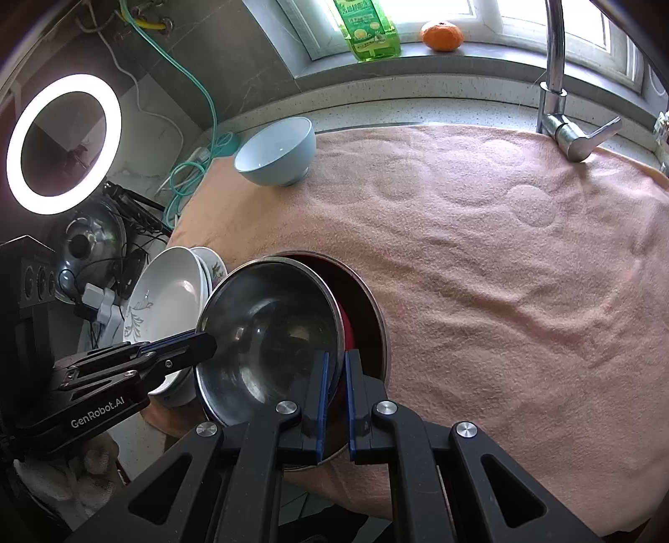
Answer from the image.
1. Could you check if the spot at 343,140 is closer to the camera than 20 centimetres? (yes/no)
No.
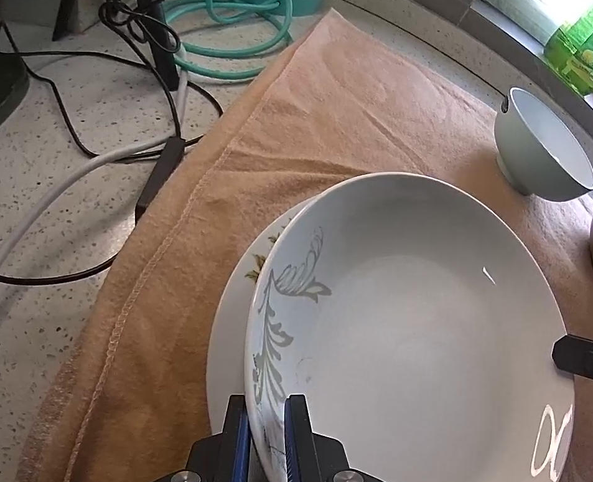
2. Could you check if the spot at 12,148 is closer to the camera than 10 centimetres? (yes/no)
No.
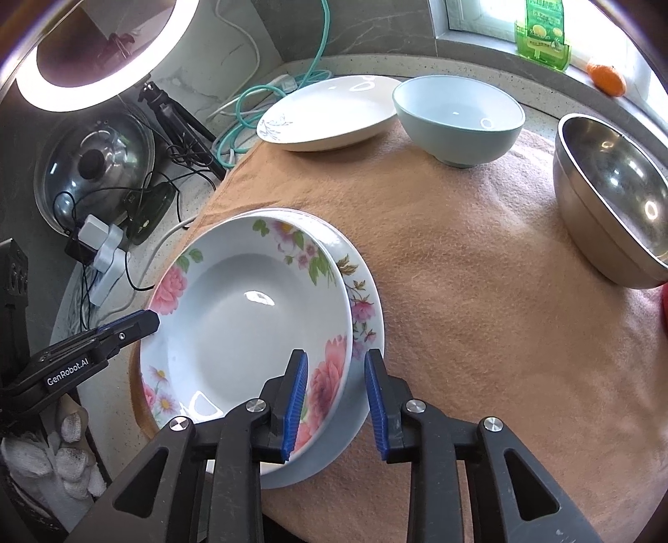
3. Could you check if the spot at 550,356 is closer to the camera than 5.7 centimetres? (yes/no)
No.
